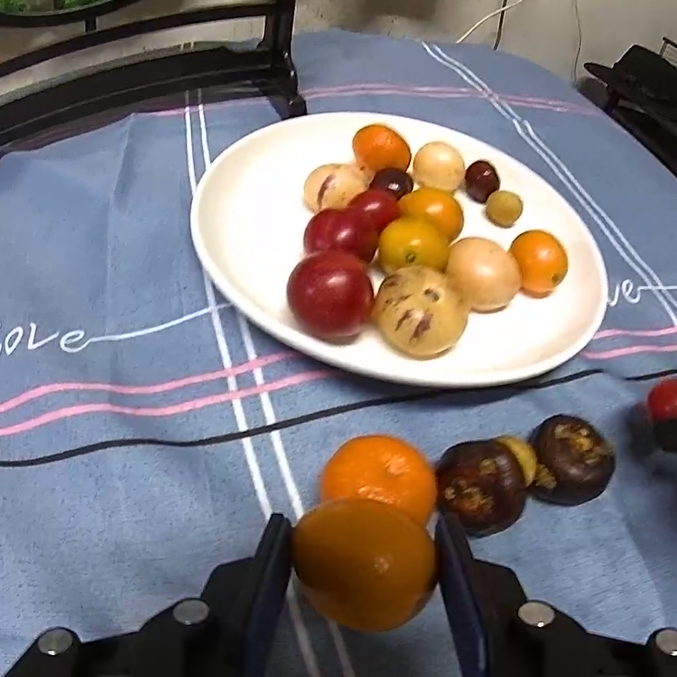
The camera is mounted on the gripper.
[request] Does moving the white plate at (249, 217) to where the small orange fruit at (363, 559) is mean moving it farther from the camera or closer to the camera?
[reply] closer
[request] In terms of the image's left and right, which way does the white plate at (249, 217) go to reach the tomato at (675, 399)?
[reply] right
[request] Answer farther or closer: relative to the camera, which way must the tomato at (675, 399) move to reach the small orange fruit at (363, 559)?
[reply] closer
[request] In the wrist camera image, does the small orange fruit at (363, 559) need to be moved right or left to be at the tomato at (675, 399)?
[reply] right
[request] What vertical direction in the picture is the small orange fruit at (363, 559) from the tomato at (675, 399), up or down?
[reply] down
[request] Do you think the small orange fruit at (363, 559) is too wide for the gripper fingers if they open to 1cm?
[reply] yes
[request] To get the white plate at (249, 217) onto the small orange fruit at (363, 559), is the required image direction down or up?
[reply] down
